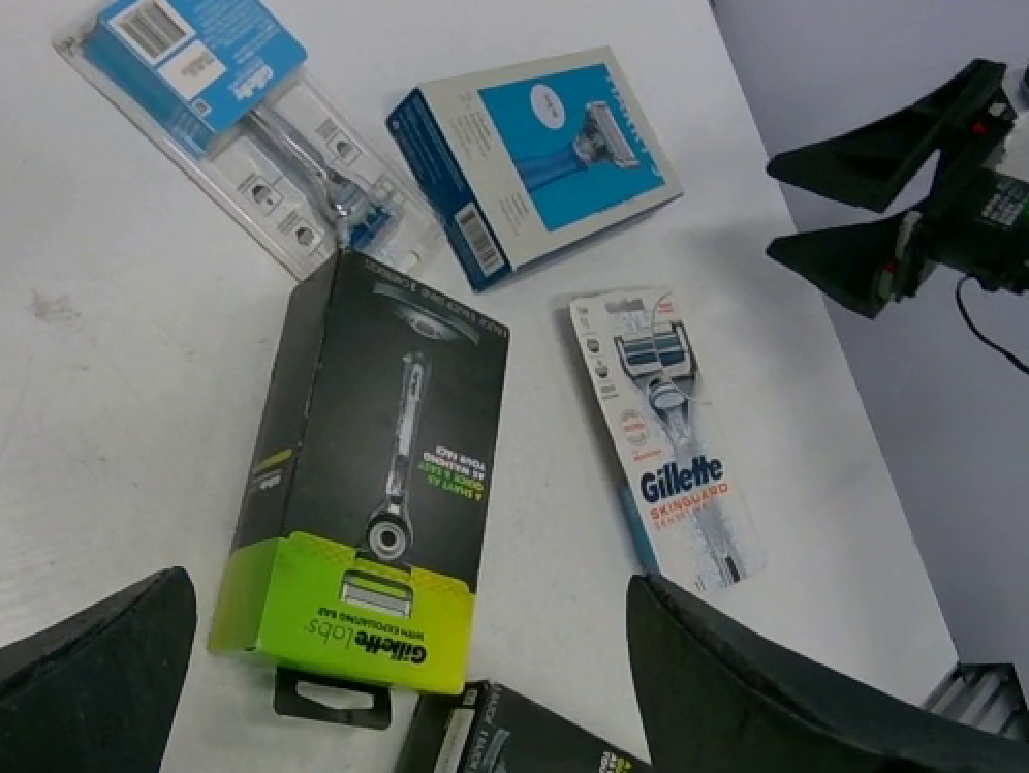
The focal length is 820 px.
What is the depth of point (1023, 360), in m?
0.657
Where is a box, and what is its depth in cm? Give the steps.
Location: (538, 153)
Endpoints: (493, 70), (574, 242)
Size in the image = sqrt((574 - 493)**2 + (242 - 70)**2) = 190 px
Physical size ~ 10.9 cm
Depth = focal length * physical size / size in the image = 820 * 10.9 / 190 = 47.0 cm
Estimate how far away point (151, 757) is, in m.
0.130
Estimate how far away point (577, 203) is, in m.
0.489
